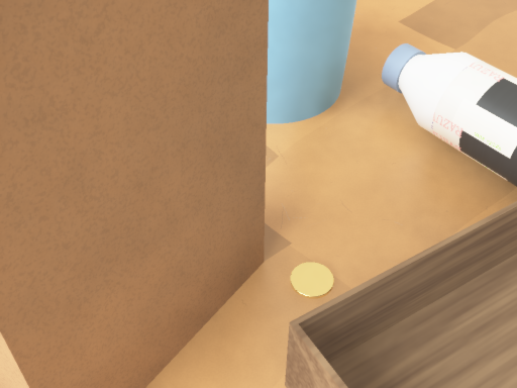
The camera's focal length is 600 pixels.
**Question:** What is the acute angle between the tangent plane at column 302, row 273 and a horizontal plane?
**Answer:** 0°

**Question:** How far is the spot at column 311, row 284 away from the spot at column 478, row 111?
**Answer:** 0.140 m

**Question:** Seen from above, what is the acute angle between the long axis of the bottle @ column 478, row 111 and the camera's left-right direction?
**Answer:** 52°

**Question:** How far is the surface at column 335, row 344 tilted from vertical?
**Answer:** 0°

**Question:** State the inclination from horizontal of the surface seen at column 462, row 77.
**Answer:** 26°

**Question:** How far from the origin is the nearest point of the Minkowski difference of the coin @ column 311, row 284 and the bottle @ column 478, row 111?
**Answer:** 0.117 m

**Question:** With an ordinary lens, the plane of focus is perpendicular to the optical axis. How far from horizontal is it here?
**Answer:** 46°

